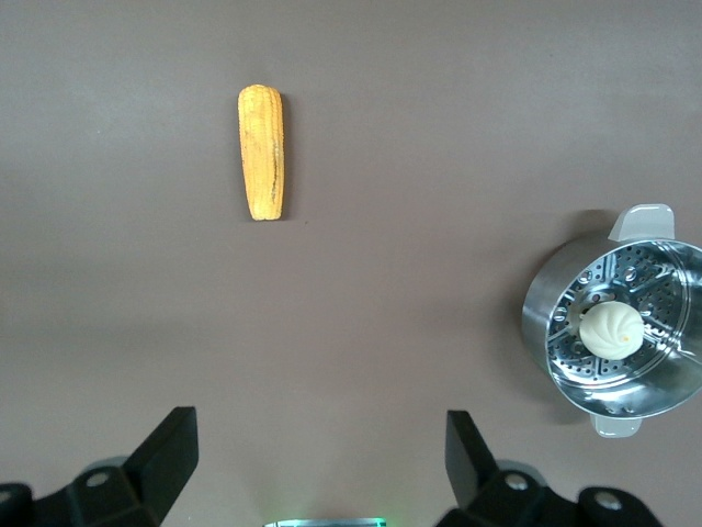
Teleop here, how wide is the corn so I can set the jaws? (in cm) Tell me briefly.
Somewhere near 5.1cm.
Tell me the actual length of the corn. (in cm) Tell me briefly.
I'd put the corn at 15.4cm.
